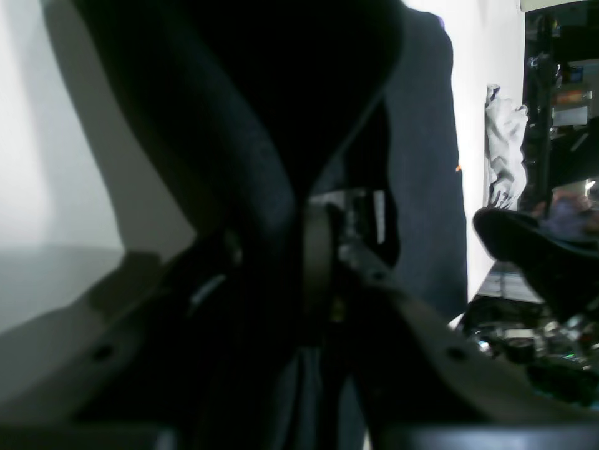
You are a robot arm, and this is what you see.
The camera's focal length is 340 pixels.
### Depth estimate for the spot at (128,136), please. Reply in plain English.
The camera is separated from the spot at (128,136) by 83mm.

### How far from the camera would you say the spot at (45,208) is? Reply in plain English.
From where the picture was taken, the spot at (45,208) is about 70mm away.

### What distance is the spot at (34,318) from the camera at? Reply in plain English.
In this image, the depth of the spot at (34,318) is roughly 70mm.

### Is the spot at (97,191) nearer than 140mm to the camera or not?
Yes.

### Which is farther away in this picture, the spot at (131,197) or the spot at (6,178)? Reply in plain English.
Depth comparison of the spot at (131,197) and the spot at (6,178): the farther is the spot at (131,197).

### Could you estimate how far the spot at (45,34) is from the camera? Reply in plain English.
Looking through the camera, the spot at (45,34) is about 67mm away.

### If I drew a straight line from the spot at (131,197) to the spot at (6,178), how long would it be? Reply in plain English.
The distance separating the spot at (131,197) and the spot at (6,178) is roughly 26mm.

